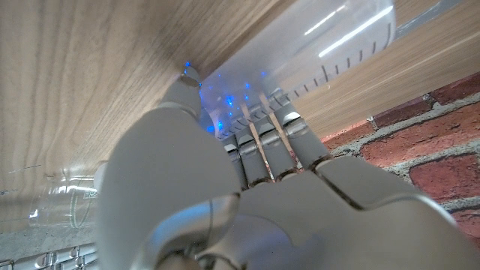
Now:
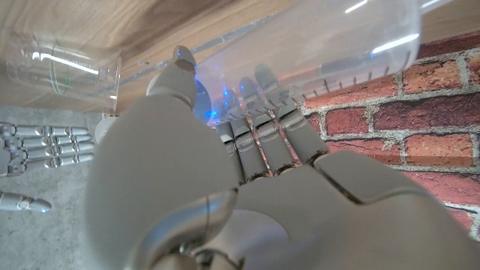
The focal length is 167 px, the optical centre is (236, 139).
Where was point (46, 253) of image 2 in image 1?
out of view
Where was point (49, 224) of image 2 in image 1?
out of view
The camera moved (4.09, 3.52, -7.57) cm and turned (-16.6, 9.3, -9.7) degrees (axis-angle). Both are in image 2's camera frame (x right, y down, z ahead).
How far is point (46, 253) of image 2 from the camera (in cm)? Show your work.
Match in image 1: out of view, so can't triangulate
Depth by eye ≈ 62.2 cm
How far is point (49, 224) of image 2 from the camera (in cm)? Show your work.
Match in image 1: out of view, so can't triangulate
Depth by eye ≈ 63.8 cm
